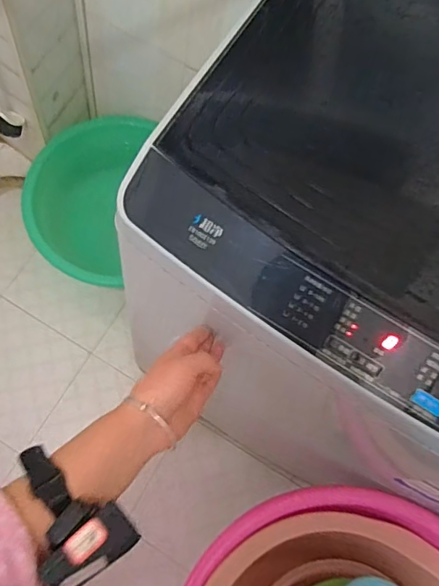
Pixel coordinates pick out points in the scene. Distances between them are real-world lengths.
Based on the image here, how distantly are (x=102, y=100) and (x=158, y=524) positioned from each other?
109.6 cm

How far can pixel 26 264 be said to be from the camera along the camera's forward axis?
4.300ft

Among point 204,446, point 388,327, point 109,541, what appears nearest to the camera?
point 109,541

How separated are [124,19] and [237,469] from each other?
108.8cm

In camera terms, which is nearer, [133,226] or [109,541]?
[109,541]

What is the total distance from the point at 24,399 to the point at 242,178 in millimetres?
1045

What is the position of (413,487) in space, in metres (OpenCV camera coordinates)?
(0.234, 0.237, 0.634)

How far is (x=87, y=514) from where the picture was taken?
358 millimetres

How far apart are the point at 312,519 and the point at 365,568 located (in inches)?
3.85

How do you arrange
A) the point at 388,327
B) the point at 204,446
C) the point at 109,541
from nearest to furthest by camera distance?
the point at 109,541
the point at 388,327
the point at 204,446

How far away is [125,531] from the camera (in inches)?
13.99

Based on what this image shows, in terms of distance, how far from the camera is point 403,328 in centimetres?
44.0

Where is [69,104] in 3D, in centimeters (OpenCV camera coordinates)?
(-40.2, -50.4, 126.9)

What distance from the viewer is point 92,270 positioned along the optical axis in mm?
1206

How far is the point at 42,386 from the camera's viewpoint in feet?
4.16

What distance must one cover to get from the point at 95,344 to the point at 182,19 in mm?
797

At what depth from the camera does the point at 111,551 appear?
350mm

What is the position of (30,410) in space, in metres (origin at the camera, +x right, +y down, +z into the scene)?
(-0.502, 0.310, 1.265)

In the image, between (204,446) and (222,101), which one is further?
(204,446)

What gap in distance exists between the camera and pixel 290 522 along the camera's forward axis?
29.10 inches

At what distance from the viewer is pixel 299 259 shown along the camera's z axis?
443 mm

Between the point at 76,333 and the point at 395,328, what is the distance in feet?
3.30
